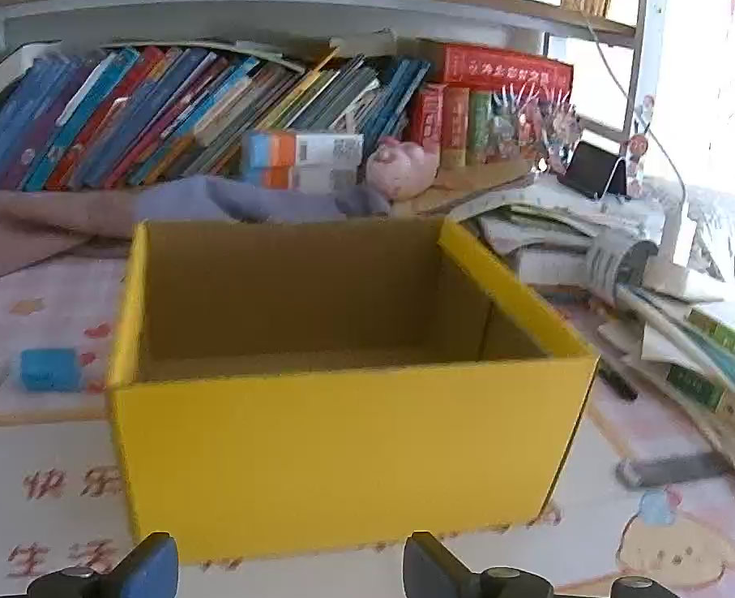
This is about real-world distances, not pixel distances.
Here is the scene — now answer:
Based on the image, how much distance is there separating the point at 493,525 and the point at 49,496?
0.272m

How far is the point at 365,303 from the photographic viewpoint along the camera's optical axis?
492 mm

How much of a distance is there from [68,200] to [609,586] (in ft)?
2.122

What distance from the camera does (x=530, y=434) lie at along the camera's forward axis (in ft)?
1.022

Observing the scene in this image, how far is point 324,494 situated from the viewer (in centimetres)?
28.9

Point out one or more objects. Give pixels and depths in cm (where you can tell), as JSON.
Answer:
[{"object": "purple cloth", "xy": [186, 206]}, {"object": "yellow cardboard box", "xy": [348, 462], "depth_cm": 28.3}, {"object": "black pen", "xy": [620, 380], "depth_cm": 50.2}, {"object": "small blue block", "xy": [49, 370], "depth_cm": 41.1}]

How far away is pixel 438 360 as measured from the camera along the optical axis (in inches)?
19.73

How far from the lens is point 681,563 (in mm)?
326

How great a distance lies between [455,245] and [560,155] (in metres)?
0.454

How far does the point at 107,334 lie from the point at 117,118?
368 millimetres

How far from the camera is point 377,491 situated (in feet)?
0.980

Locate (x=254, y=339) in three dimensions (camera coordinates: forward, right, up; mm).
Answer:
(481, -90, -32)

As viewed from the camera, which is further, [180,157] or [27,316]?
[180,157]

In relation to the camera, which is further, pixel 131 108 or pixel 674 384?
pixel 131 108

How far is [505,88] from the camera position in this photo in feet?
2.786

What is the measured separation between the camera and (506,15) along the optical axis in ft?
2.614

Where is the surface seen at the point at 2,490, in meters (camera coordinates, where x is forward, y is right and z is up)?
(0.315, -0.227, -0.114)

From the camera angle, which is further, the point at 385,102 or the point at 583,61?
the point at 583,61
